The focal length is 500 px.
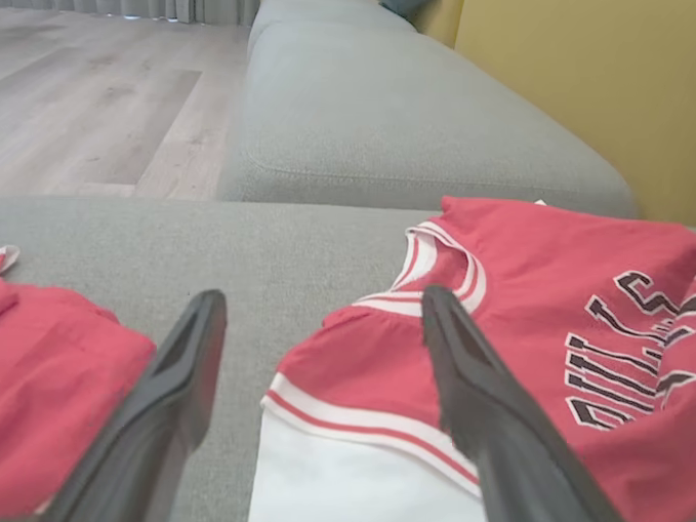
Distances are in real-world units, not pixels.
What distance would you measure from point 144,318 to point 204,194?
995 millimetres

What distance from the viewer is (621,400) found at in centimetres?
26.3

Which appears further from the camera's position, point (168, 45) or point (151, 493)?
point (168, 45)

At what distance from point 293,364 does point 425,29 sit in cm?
177.4

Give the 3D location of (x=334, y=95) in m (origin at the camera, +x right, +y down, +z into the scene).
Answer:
(-0.021, -0.256, 0.775)

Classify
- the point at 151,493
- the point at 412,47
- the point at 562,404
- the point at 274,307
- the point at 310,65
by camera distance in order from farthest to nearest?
the point at 412,47 → the point at 310,65 → the point at 274,307 → the point at 562,404 → the point at 151,493

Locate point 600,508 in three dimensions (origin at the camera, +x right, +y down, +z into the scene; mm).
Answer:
(31, 31, 63)

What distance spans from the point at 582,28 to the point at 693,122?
0.342 meters

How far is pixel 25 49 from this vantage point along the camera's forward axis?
2.245 metres

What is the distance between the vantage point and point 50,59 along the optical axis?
2.143 meters

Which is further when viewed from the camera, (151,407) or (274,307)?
(274,307)

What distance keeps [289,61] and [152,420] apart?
98.9cm

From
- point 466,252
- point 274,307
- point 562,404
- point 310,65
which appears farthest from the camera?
point 310,65

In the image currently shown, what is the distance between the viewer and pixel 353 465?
214 millimetres

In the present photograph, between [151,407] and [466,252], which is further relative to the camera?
[466,252]

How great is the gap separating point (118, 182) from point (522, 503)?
1.330 m

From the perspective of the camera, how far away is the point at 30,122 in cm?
150.1

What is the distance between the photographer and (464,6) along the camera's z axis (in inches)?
58.27

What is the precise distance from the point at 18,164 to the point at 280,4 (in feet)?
3.504

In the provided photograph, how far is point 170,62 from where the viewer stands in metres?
2.317

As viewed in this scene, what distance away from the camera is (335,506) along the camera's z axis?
201 mm

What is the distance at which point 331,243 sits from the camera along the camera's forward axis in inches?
15.00

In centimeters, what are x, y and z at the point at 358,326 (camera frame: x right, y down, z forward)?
(0.5, 3.3, 25.4)
